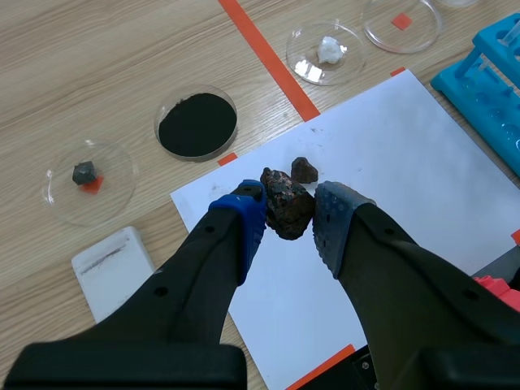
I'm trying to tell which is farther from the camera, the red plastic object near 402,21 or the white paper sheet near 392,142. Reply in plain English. Looking at the red plastic object near 402,21 and the white paper sheet near 392,142, the one further back is the red plastic object.
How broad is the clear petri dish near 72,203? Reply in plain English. The clear petri dish near 72,203 measures 9.2 cm across.
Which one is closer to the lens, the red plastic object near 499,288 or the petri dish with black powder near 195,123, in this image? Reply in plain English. In this photo, of the red plastic object near 499,288 and the petri dish with black powder near 195,123, the one closer to the camera is the red plastic object.
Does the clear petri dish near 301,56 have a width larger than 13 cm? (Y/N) N
